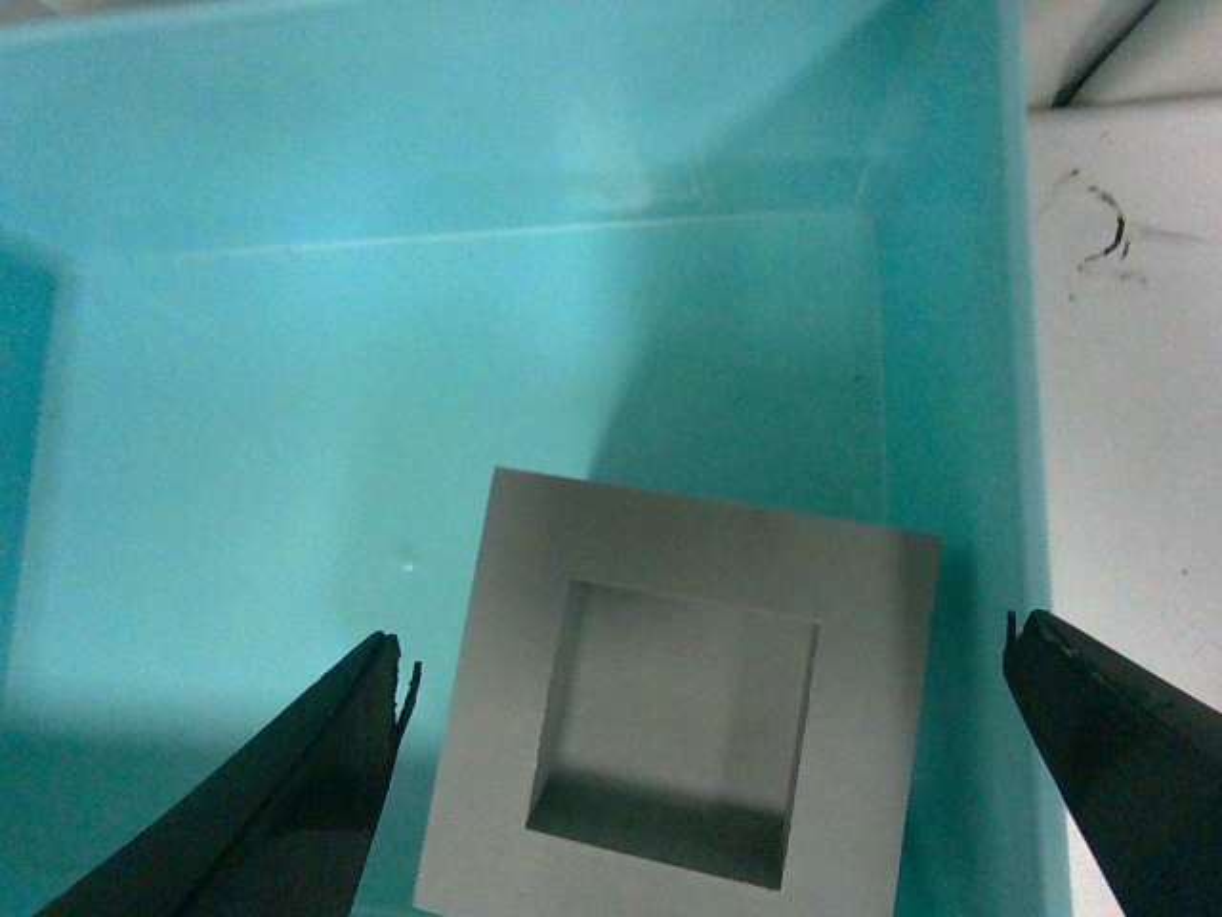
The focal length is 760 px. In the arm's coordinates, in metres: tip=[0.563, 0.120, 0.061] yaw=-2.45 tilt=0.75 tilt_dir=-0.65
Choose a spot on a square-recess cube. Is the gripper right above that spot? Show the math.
Square-recess cube: pixel (684, 711)
Spot straight below the gripper: (706, 633)
Error right in the image: about -0.006 m
Error up in the image: about -0.016 m
Image right, in the arm's axes = (cos(yaw), sin(yaw)) = (cos(-2.45), sin(-2.45)) = (-0.770, -0.638)
Image up, in the arm's axes = (-sin(yaw), cos(yaw)) = (0.638, -0.770)
Move = error right * image right + error up * image up = -0.006 * (-0.770, -0.638) + (-0.016) * (0.638, -0.770) = (-0.006, 0.016) m
New position = tip + move = (0.563, 0.120) + (-0.006, 0.016) = (0.557, 0.136) m
Length of the move = sqrt((-0.006)^2 + 0.016^2) = 0.017 m
Lined up (within 0.02 m)? 0.017 < 0.02, so yes
